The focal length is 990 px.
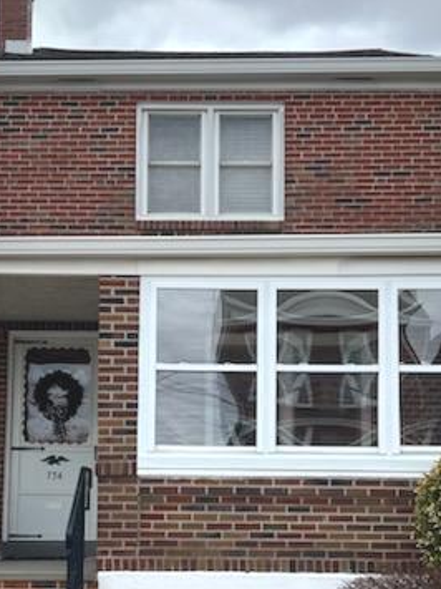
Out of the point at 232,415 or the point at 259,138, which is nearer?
the point at 232,415

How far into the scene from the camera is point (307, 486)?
25.8 feet

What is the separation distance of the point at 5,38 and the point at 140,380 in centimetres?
615

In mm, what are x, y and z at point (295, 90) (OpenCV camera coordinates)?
(806, -2164, 10986)

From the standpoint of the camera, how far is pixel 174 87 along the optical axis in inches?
436

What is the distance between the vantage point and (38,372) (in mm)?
9994

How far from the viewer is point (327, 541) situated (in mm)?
7726

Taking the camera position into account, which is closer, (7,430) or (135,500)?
(135,500)

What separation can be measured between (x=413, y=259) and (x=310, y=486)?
204 cm

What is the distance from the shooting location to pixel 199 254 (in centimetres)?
815

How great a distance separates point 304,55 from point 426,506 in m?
5.90

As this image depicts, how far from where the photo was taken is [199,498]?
782 cm

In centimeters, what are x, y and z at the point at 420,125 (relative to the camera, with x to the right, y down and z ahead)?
(212, -177, 1086)

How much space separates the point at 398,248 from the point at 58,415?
3.87 meters

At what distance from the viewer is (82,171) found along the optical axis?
1081cm

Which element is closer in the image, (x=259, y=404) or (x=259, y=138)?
(x=259, y=404)

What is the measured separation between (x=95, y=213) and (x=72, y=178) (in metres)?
0.49

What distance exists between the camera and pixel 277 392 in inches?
320

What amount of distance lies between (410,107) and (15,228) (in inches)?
173

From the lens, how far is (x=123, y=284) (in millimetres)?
8208

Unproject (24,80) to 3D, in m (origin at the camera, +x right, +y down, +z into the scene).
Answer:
(-2.12, -2.28, 10.96)
